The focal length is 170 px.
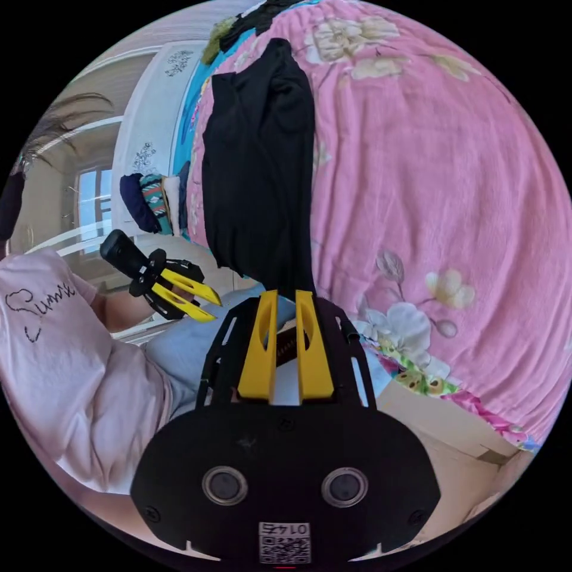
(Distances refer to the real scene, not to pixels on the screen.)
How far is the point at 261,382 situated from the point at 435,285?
0.150 meters

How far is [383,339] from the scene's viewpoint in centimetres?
17.7

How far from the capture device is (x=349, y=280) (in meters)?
0.178

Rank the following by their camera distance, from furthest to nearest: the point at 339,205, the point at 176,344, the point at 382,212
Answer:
the point at 176,344
the point at 339,205
the point at 382,212

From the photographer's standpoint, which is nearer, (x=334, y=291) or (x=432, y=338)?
(x=432, y=338)

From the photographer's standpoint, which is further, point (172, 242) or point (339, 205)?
point (172, 242)

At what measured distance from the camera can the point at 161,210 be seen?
668 millimetres

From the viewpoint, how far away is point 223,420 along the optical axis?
43mm

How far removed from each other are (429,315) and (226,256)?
0.438 m

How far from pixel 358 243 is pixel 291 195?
11.6 cm

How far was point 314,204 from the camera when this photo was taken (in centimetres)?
19.0

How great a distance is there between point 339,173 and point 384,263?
10.9 centimetres

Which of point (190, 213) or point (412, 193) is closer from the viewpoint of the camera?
point (412, 193)

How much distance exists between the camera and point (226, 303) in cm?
49.0

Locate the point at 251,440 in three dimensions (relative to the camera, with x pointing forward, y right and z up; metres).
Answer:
(0.039, -0.011, -0.045)

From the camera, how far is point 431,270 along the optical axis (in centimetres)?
11.0

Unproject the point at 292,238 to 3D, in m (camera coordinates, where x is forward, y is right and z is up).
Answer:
(0.231, 0.006, 0.078)

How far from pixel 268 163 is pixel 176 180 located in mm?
792

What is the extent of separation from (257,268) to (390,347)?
0.889 ft

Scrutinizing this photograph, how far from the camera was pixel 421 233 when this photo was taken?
109mm

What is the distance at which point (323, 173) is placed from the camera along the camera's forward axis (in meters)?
0.168

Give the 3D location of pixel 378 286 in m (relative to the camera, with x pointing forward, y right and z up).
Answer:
(0.153, 0.090, 0.006)

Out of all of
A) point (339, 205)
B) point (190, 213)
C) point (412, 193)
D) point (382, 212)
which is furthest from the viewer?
point (190, 213)
